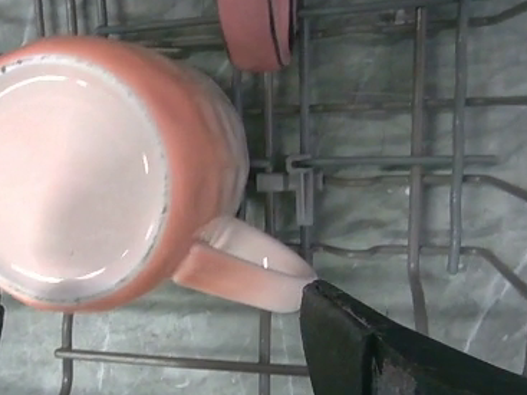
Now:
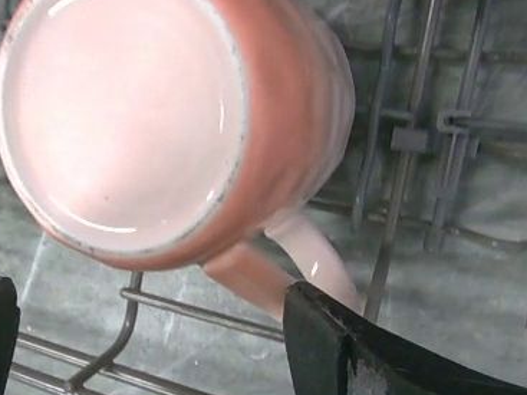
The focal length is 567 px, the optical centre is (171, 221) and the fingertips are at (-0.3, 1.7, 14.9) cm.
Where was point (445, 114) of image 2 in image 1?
[292, 159]
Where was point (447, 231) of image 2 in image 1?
[314, 250]
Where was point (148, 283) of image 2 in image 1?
[76, 340]
